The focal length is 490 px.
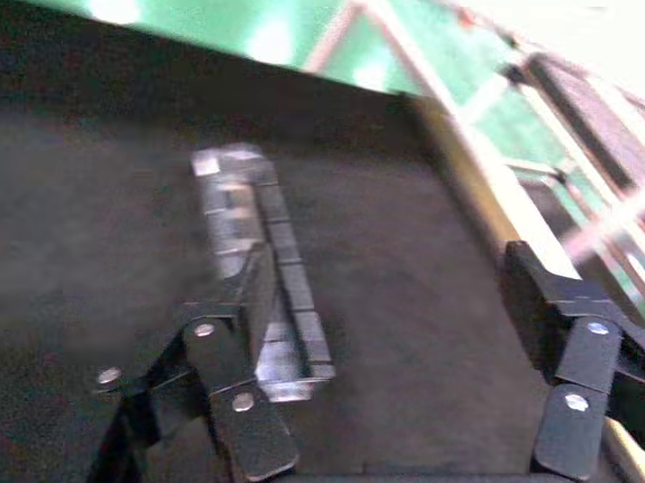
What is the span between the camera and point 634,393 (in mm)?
99

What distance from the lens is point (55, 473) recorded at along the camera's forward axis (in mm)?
81

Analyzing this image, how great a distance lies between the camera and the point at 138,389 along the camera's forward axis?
101 millimetres

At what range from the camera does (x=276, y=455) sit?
0.261 feet

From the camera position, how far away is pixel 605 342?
0.340 ft

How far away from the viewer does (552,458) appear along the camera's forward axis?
0.075 m

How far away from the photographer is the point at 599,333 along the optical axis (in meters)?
0.107

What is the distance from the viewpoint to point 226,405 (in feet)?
0.300

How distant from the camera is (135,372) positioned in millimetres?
104

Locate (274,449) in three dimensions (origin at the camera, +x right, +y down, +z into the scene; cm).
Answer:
(-0.8, 3.5, 8.1)
